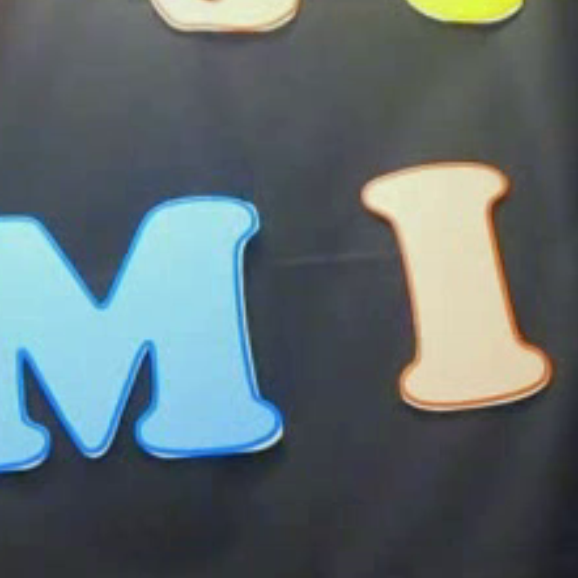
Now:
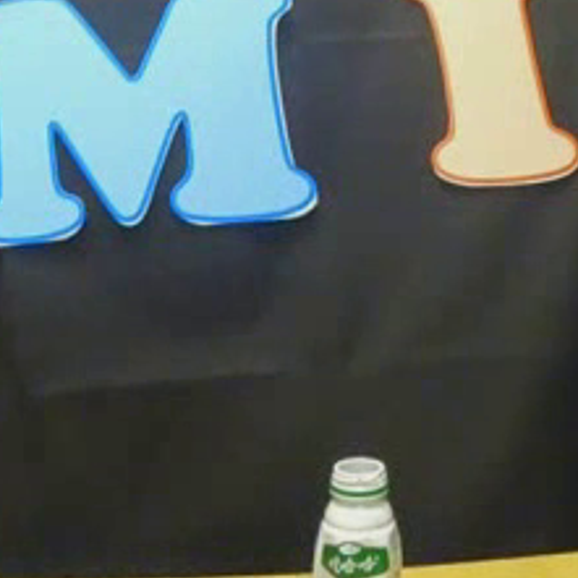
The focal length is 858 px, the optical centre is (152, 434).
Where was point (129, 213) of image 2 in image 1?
[94, 444]
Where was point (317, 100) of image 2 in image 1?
[284, 327]
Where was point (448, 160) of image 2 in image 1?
[415, 385]
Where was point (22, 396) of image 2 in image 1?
out of view
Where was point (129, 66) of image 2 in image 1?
[98, 293]
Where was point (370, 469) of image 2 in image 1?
out of view
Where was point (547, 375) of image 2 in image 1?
out of view
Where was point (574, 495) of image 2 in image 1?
out of view
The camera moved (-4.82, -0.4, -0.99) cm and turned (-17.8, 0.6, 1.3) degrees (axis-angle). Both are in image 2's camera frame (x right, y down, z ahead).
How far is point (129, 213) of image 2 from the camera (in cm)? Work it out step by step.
Match in image 1: (94, 444)
Lens distortion: too large to triangulate
Depth ~ 83.0 cm
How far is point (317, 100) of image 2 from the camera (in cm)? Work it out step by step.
Match in image 1: (284, 327)
Lens distortion: too large to triangulate
Depth ~ 78.8 cm
